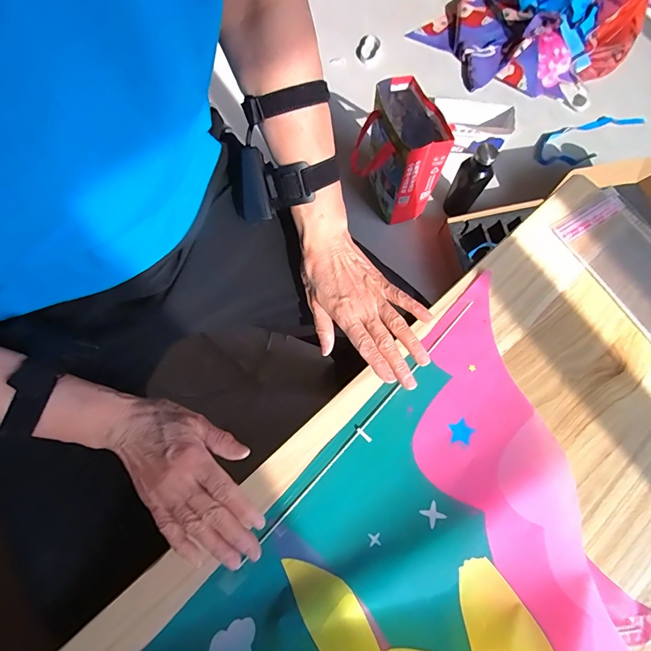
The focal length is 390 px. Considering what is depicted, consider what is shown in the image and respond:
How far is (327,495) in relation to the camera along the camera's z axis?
0.392 metres

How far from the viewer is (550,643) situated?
32.8 cm

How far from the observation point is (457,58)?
3.886ft

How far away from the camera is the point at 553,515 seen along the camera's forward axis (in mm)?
364

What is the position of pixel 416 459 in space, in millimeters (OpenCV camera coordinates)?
(91, 135, 397)

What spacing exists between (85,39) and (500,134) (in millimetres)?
1068

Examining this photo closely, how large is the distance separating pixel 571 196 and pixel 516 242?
0.371 ft

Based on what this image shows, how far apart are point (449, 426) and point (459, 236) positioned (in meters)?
0.705

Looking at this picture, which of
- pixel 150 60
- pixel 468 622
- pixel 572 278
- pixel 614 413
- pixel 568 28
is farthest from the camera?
pixel 568 28

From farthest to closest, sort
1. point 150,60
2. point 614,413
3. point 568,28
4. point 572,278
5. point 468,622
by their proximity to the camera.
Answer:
point 568,28 → point 572,278 → point 614,413 → point 468,622 → point 150,60

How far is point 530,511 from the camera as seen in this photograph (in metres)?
0.366

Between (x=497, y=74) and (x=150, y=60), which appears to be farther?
(x=497, y=74)

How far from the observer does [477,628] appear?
1.099ft

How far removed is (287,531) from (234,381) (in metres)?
0.542

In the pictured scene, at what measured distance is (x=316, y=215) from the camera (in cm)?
36.9

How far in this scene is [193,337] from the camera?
0.866 meters

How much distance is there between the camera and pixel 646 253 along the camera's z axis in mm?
459

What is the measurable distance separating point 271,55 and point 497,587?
484mm

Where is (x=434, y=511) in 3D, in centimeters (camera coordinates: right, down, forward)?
(10.4, 17.6, 37.3)

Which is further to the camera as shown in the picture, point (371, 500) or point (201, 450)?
point (371, 500)

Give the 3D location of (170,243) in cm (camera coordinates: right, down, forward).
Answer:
(-15.3, -8.0, 38.9)

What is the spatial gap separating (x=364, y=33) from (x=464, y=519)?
4.738 feet
